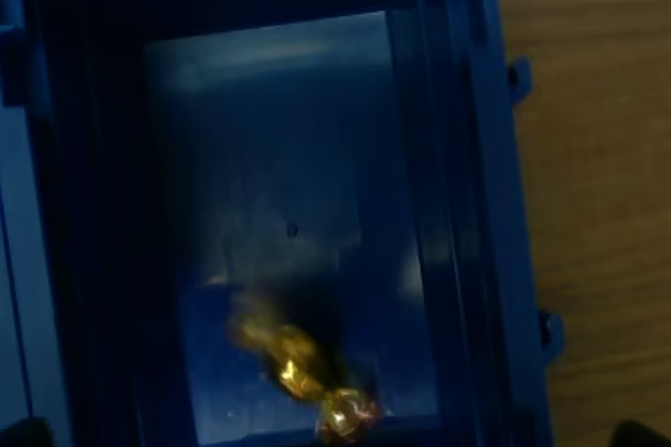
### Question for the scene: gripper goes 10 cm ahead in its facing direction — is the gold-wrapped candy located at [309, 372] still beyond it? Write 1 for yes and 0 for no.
0

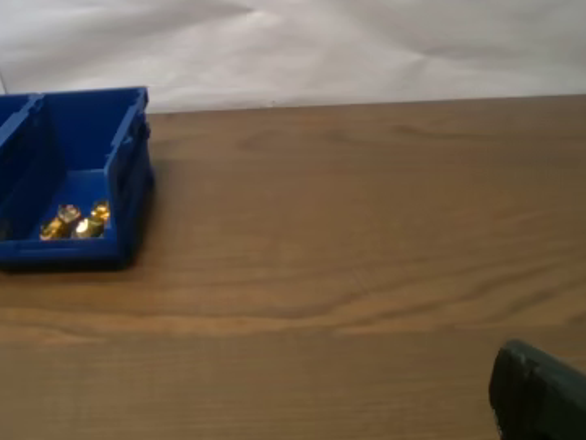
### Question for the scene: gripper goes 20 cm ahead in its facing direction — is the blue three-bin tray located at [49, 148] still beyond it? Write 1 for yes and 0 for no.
1

